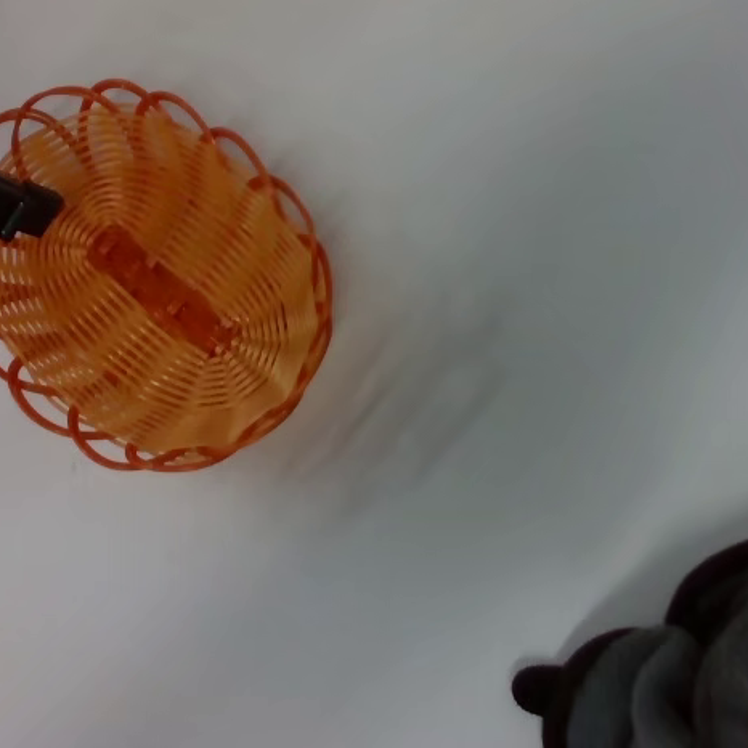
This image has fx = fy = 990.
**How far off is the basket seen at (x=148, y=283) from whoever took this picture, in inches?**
13.4 inches.

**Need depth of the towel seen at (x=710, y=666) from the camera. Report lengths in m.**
0.271 meters.

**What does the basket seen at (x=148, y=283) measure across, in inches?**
4.8 inches.

